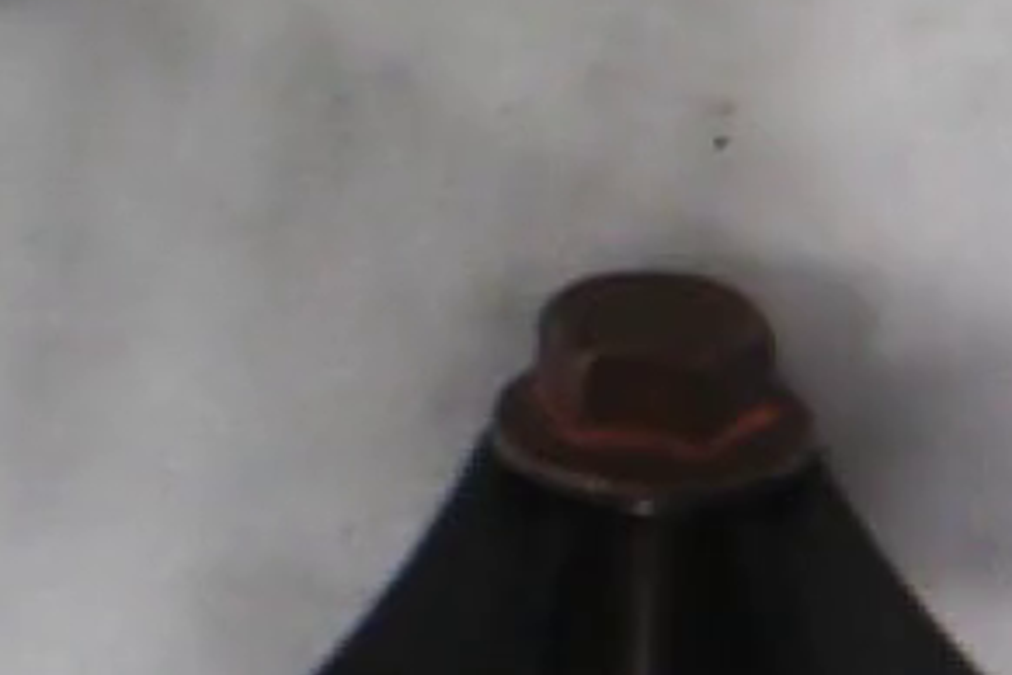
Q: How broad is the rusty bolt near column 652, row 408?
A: 18 mm
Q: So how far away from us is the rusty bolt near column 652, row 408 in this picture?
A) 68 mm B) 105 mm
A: B) 105 mm
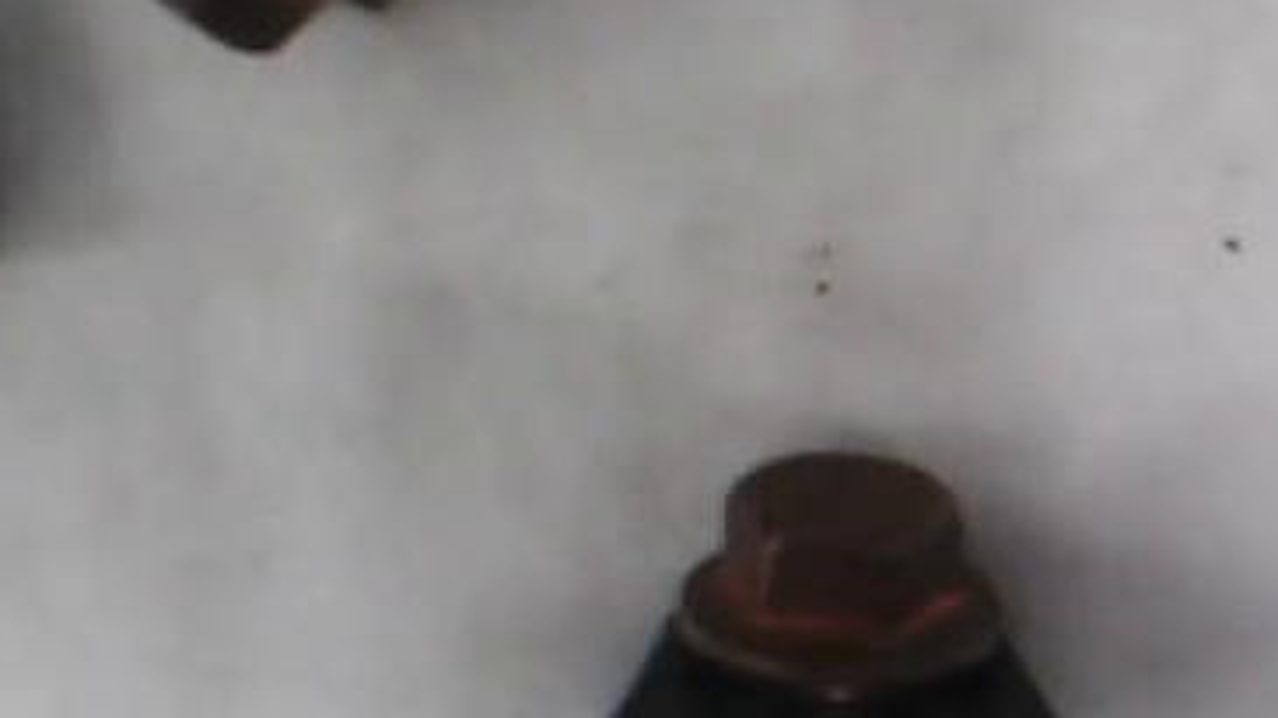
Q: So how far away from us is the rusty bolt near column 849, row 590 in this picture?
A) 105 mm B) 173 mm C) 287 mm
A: A) 105 mm
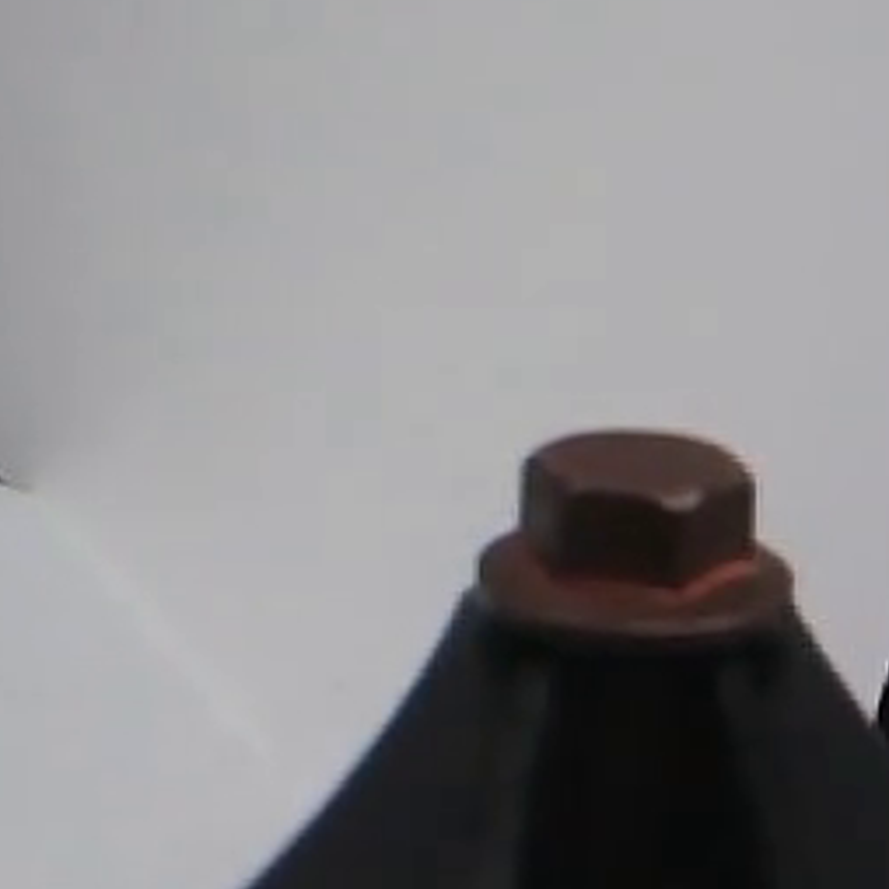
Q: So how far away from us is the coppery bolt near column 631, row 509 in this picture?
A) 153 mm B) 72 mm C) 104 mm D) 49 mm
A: C) 104 mm
